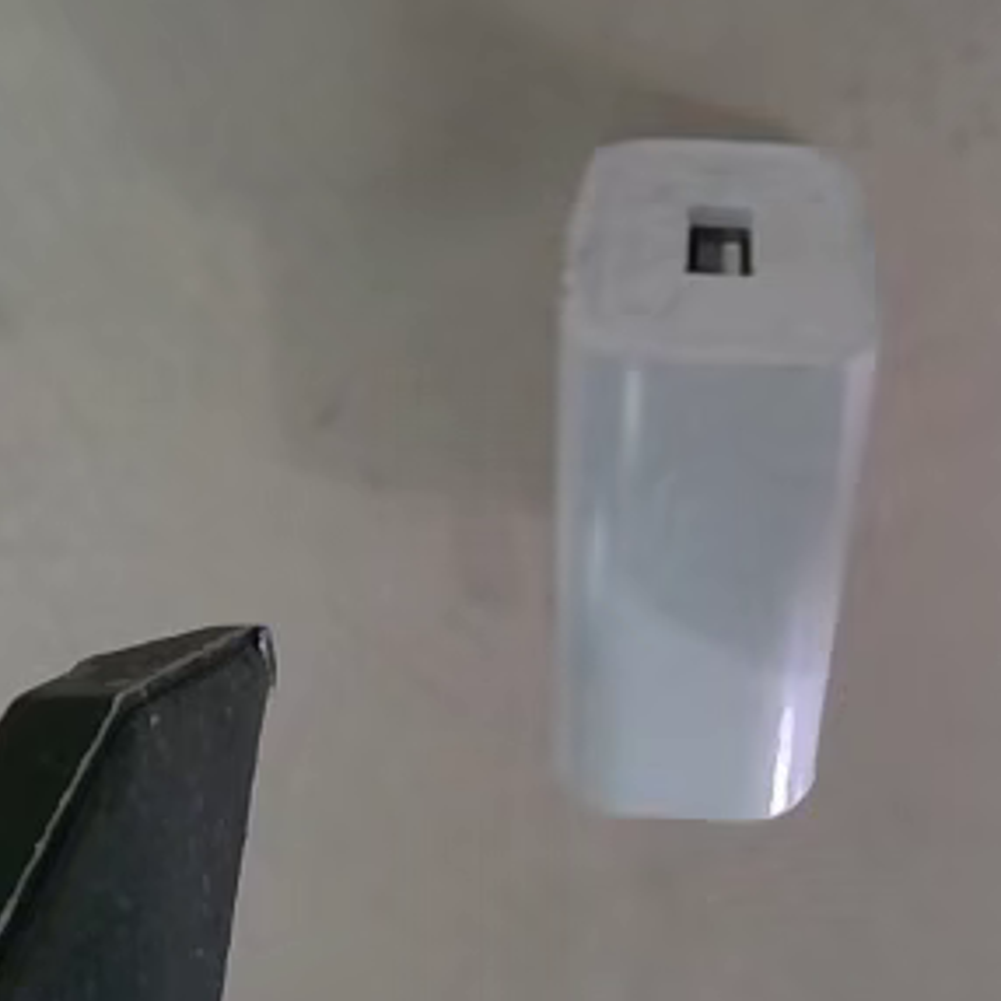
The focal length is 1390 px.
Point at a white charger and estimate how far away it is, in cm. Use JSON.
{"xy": [708, 477], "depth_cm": 9.7}
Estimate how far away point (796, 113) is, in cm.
11.5
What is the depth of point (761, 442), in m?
0.10
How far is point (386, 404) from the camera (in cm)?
13.8
